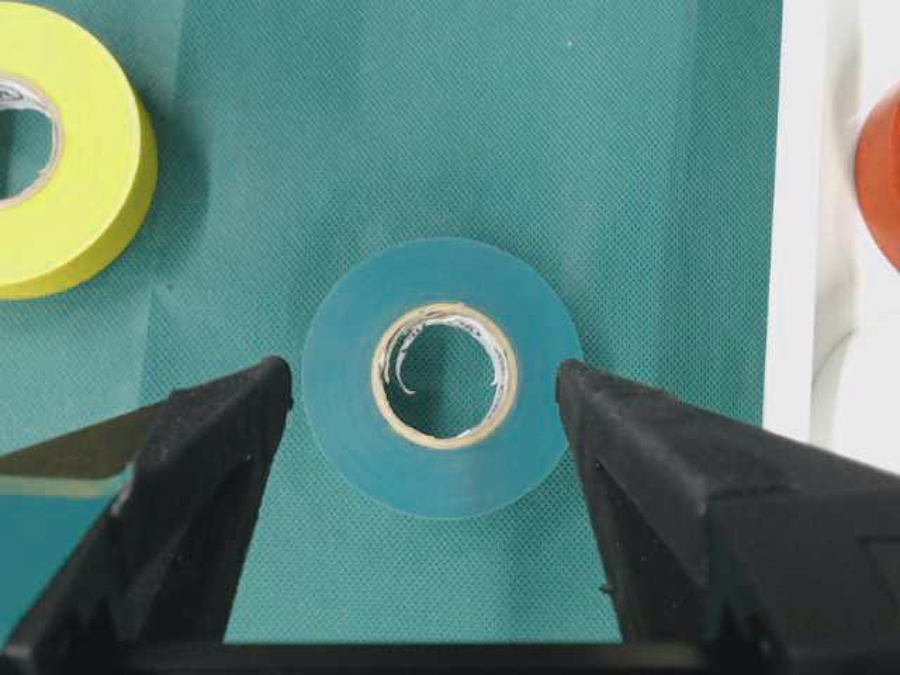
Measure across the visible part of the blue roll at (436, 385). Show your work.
Physical size: about 7.1 cm
Edges: (415, 515), (461, 239)
Apparent size = sqrt((461 - 415)^2 + (515 - 239)^2) = 280 px
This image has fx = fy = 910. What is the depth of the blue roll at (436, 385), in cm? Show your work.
Depth = focal length * physical size / apparent size = 910 * 7.1 / 280 = 23.1 cm
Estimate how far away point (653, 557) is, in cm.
12.4
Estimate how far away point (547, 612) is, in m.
0.239
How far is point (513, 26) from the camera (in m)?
0.261
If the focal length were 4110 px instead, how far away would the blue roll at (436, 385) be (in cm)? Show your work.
Depth = focal length * physical size / apparent size = 4110 * 7.1 / 280 = 104.2 cm
